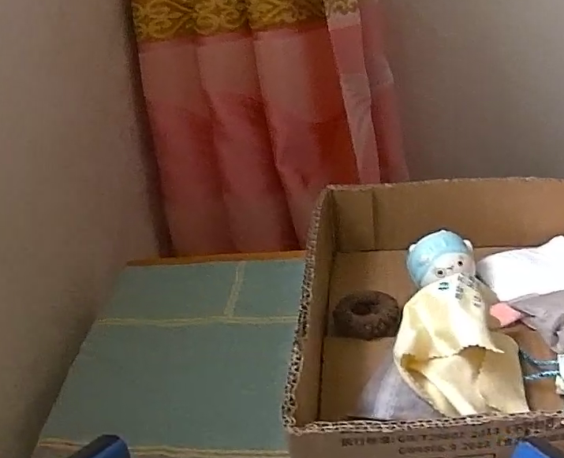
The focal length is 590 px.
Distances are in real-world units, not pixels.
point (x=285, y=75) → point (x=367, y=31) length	181 mm.
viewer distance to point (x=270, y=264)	506 mm.
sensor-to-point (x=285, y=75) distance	705 mm.
